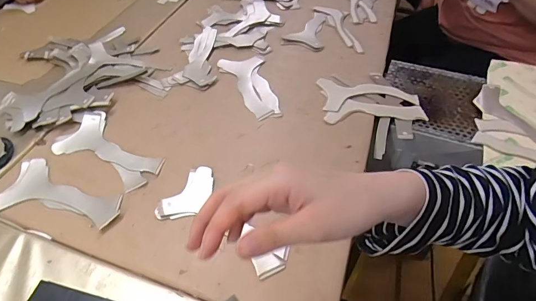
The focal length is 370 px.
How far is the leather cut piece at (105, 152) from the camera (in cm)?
59.4
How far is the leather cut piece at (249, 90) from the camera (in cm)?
70.9
